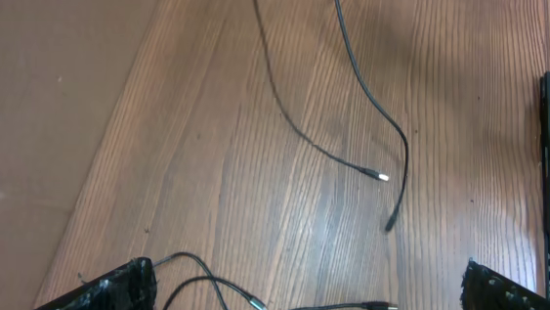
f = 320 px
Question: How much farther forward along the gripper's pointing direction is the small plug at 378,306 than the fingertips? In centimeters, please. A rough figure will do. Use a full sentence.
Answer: The axial distance from the jaws to the small plug at 378,306 is 23 cm.

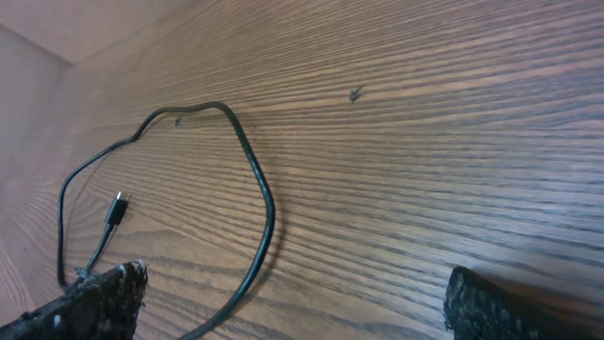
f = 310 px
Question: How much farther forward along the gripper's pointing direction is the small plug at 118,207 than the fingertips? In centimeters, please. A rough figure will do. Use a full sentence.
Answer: The axial distance from the jaws to the small plug at 118,207 is 16 cm.

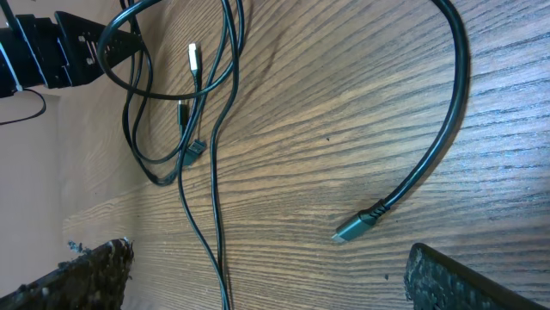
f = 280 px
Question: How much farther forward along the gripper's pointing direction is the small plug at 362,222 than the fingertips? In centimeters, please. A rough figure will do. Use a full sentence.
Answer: The axial distance from the jaws to the small plug at 362,222 is 6 cm.

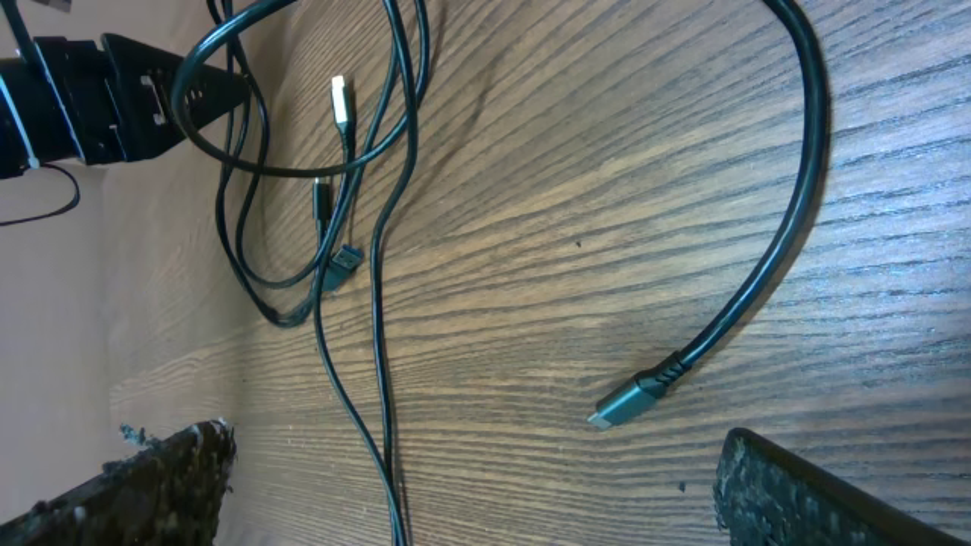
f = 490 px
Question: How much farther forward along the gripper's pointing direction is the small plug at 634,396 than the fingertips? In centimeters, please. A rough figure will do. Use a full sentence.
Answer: The axial distance from the jaws to the small plug at 634,396 is 6 cm.

